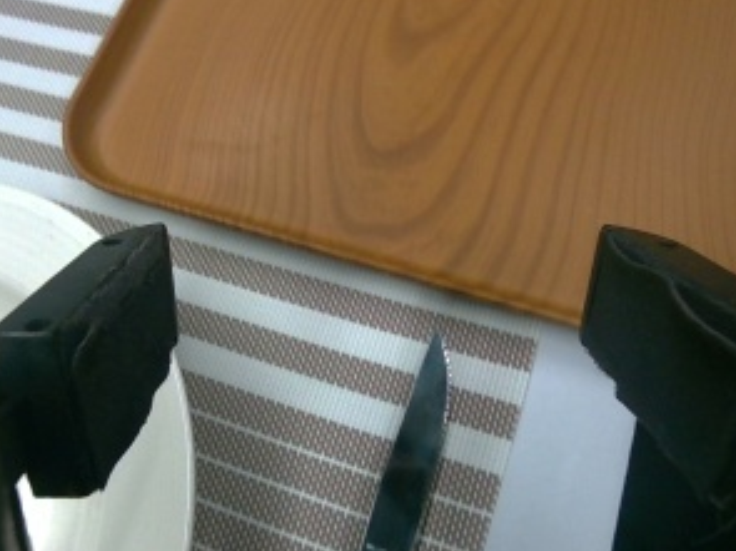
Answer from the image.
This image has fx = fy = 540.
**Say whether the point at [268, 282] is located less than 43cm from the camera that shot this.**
Yes.

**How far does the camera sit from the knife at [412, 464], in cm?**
Its depth is about 16.9cm.

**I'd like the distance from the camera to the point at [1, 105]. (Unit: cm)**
The point at [1, 105] sits about 22.8cm away.

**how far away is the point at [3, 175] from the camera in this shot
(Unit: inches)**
It's roughly 8.5in from the lens.

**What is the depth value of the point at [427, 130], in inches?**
Estimated at 8.2in.

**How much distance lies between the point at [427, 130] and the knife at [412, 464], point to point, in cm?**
Just about 12.1cm.

